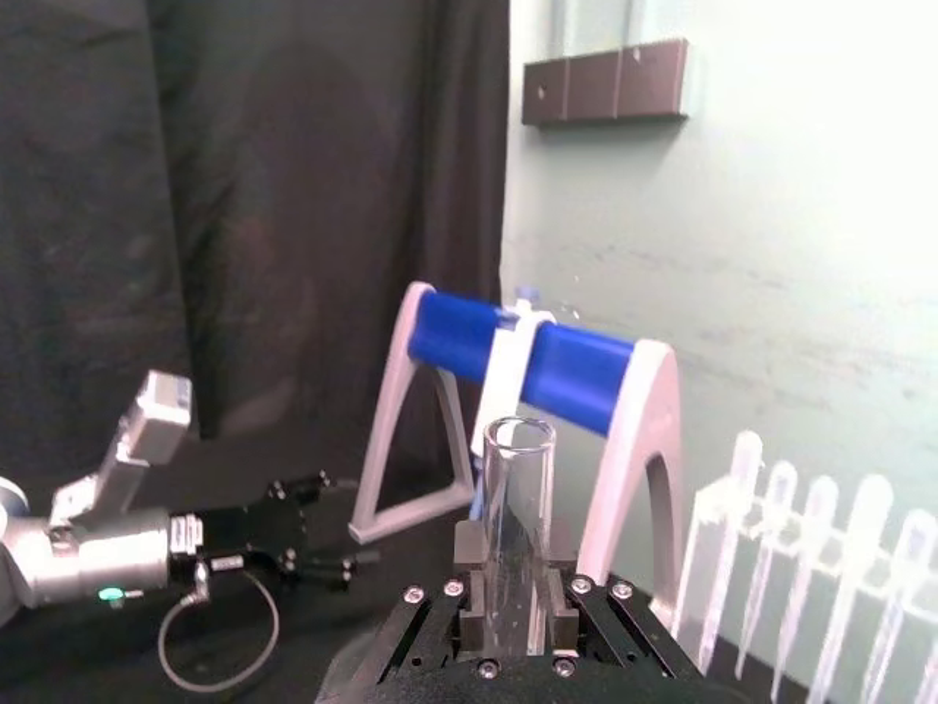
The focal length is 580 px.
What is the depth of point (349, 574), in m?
0.442
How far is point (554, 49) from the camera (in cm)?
87.5
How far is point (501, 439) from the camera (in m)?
0.139
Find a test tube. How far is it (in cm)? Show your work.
Pixel: (519, 443)
Endpoints: (485, 536), (548, 537)
Apparent size = sqrt((548 - 485)^2 + (537 - 536)^2) = 63 px
Actual size: about 1.5 cm
Distance from the camera = focal length * actual size / apparent size = 580 * 1.5 / 63 = 13.8 cm
